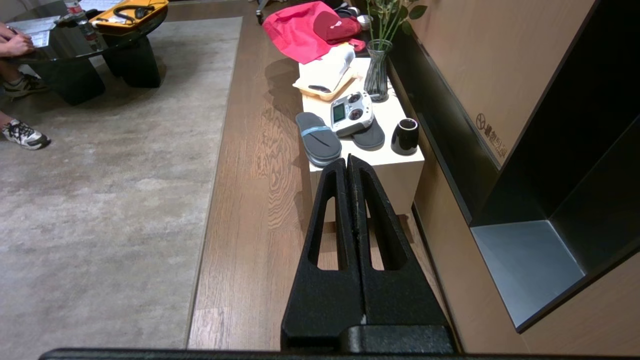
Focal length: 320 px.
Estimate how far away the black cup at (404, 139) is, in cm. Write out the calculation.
Real span ≈ 12.1 cm
Edges: (403, 154), (407, 118)
Span in pixels = √((407 - 403)² + (154 - 118)²) = 36 px
Depth = focal length × real span / span in pixels = 320 × 12.1 / 36 = 107.6 cm
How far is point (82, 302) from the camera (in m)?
1.178
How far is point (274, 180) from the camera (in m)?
1.565
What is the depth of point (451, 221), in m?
1.060
